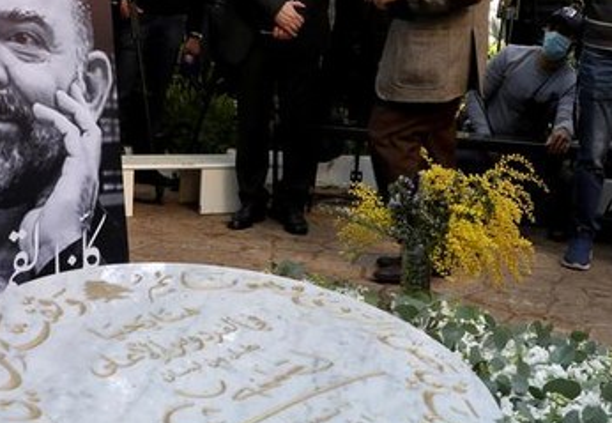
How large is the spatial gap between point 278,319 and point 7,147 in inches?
44.3

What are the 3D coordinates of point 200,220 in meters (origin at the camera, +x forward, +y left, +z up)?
(5.69, 0.60, -0.05)

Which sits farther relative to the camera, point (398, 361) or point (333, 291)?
point (333, 291)

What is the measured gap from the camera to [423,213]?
3.62 m

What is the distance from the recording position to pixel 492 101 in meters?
6.10

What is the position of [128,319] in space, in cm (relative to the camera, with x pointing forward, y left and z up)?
(254, 45, -27)

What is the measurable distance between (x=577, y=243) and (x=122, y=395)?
3.51m

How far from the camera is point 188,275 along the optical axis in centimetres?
284

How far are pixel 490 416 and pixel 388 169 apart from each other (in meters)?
2.29

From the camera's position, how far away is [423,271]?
3.67m

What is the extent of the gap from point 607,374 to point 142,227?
2.99m

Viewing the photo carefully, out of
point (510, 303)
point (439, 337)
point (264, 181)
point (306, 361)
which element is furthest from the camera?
point (264, 181)

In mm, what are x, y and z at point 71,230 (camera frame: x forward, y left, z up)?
(3339, 781, -65)

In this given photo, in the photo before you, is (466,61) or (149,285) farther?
(466,61)

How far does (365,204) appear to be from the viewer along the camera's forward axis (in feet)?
12.4

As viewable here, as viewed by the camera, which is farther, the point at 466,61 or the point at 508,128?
the point at 508,128

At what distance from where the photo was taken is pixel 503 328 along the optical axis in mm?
3077

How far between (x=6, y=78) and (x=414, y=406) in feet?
5.53

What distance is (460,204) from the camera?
3.56 m

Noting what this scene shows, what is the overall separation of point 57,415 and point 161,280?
0.73 m

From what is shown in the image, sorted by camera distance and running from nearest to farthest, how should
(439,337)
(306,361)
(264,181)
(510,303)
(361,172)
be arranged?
(306,361)
(439,337)
(510,303)
(264,181)
(361,172)

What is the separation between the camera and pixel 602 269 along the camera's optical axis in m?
5.22

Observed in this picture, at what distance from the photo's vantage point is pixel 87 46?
3.36 m
